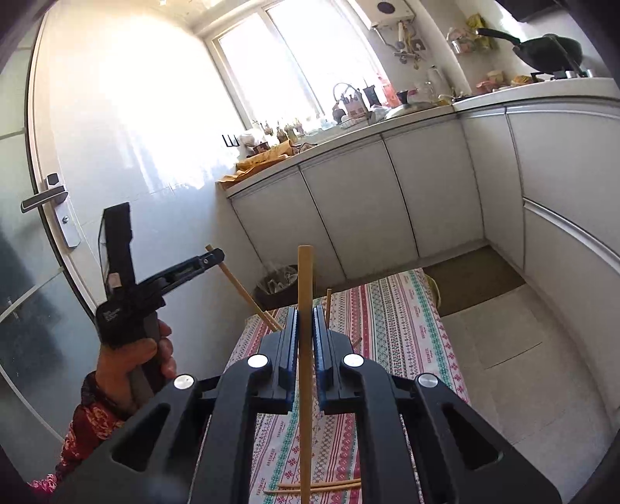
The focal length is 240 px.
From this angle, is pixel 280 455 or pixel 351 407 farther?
pixel 280 455

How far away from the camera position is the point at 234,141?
1.36m

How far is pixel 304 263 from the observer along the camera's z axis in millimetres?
123

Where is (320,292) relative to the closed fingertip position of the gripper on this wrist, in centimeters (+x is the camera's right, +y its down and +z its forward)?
(7.8, 16.3, 118.8)

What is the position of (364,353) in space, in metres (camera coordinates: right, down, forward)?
(0.132, 0.222, 0.507)

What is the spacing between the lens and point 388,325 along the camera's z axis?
0.55 m

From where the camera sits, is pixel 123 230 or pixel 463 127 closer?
pixel 123 230

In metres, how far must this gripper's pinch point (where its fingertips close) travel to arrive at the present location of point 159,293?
0.13

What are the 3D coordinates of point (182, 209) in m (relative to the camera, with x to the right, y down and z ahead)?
(-0.481, -0.186, 0.831)

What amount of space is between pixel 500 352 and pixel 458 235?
0.66m

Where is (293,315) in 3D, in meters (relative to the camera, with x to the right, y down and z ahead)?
(-0.006, 0.028, 0.112)

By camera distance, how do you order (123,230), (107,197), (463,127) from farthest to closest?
(463,127) > (107,197) > (123,230)

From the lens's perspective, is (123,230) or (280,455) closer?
(123,230)

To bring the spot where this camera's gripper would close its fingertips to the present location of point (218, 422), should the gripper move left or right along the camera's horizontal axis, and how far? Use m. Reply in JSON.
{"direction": "left", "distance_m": 0.022}

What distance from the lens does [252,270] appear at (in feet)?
3.90

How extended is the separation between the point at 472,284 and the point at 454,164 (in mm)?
558

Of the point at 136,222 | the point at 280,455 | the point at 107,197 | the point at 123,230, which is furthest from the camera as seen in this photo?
the point at 136,222

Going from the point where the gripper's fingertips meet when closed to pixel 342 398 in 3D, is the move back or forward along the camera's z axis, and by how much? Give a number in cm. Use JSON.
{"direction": "back", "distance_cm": 6.8}

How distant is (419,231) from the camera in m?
1.07

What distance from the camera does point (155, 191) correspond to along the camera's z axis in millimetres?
709

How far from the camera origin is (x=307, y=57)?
50.79 inches

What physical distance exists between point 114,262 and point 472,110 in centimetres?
111.6

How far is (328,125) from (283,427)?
5.361 feet

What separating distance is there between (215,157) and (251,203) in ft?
1.12

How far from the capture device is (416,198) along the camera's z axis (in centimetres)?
99.7

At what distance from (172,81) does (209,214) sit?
81.9 cm

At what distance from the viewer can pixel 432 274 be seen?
1.10 metres
